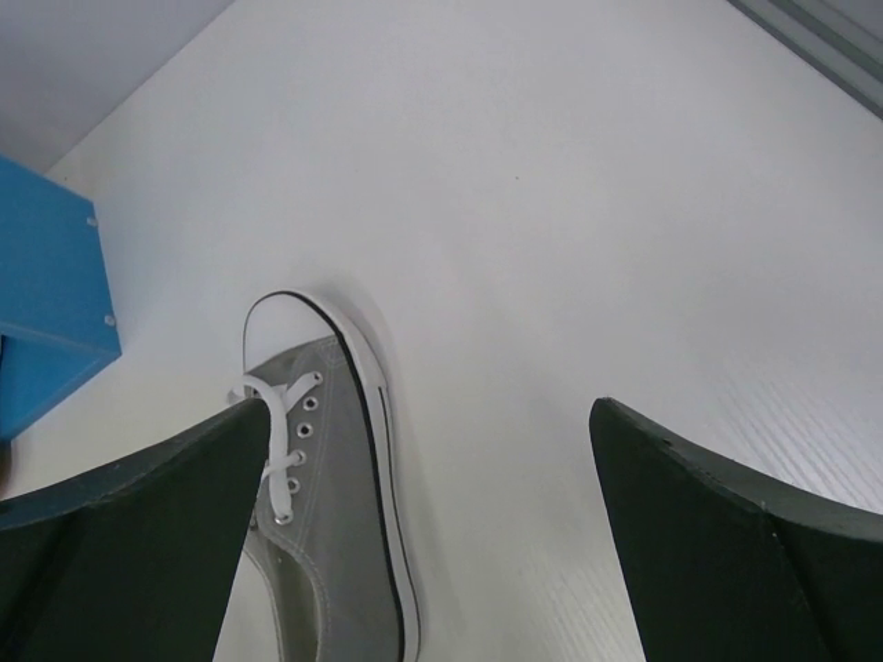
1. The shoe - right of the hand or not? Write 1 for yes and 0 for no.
0
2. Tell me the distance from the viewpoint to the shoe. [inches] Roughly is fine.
11 inches
